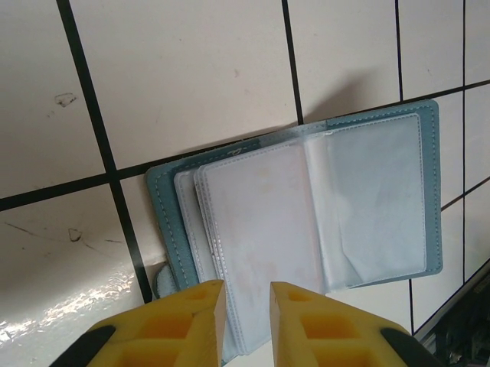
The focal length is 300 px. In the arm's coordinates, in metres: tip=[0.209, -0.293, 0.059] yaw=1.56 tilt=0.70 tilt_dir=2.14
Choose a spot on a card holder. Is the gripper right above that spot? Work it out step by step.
Card holder: pixel (375, 183)
Spot straight below the gripper: (189, 257)
Error right in the image ≈ 0.099 m
Error up in the image ≈ 0.028 m
Image right, in the arm's axes = (cos(yaw), sin(yaw)) = (cos(1.56), sin(1.56)) = (0.011, 1.000)
Image up, in the arm's axes = (-sin(yaw), cos(yaw)) = (-1.000, 0.011)
Move = error right × image right + error up × image up = 0.099 × (0.011, 1.000) + 0.028 × (-1.000, 0.011) = (-0.027, 0.099) m
New position = tip + move = (0.209, -0.293) + (-0.027, 0.099) = (0.182, -0.194) m
Distance to move = √((-0.027)² + 0.099²) = 0.103 m
Lined up (within 0.02 m)? 0.103 ≥ 0.02, so no
